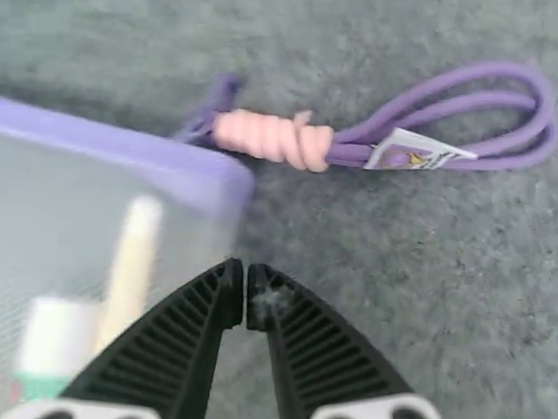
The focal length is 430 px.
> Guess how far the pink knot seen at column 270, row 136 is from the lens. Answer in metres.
0.157 m.
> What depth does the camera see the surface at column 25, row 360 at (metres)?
0.140 m.
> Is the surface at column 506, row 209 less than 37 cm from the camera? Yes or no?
Yes.
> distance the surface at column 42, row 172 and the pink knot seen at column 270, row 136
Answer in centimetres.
8.5 cm.
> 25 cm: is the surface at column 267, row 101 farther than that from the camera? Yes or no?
No.
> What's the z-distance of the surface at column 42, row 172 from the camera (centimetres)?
16.0 cm.
